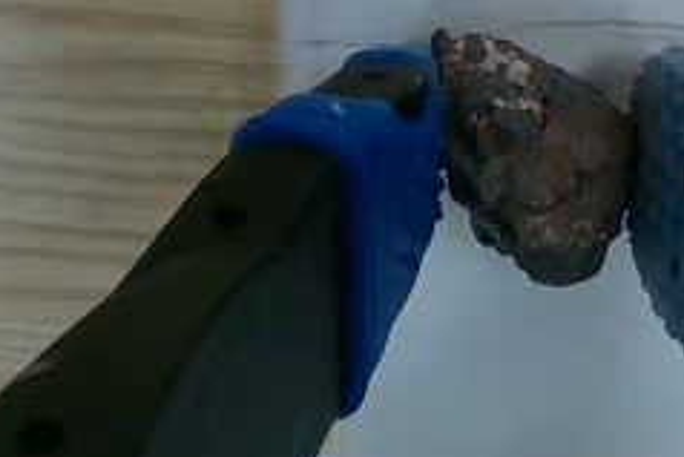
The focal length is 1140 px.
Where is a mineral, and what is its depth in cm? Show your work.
Location: (530, 168)
Endpoints: (441, 158), (630, 158)
Size in pixels = 630 - 441 = 189 px
Actual size ≈ 2.2 cm
Depth = focal length × actual size / size in pixels = 1140 × 2.2 / 189 = 13.3 cm
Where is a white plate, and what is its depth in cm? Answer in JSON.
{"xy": [561, 446], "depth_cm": 14.2}
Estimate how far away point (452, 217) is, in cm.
12.9
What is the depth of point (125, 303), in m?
0.086
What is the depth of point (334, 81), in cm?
12.9
